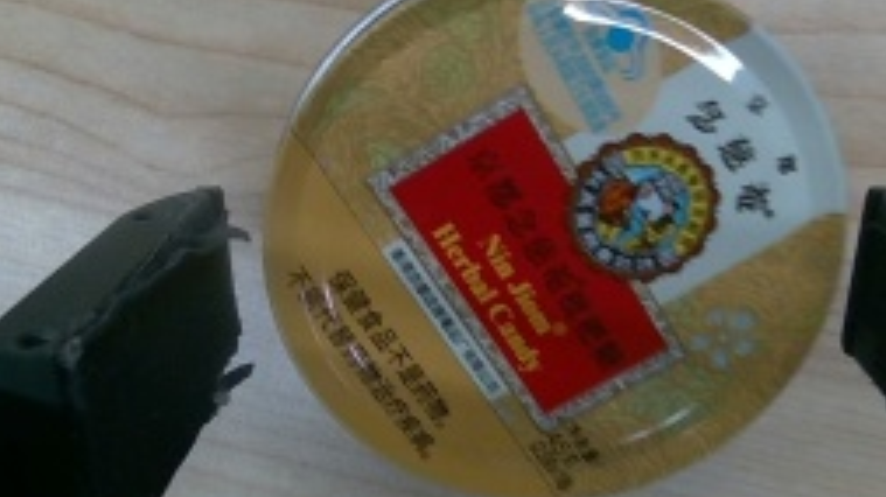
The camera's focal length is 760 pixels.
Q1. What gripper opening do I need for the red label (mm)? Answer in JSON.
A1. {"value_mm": 15}

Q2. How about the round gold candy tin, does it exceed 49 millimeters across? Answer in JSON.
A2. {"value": true}

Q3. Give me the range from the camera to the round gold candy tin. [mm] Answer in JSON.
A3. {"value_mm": 89}

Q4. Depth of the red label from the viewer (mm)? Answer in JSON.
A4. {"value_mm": 88}

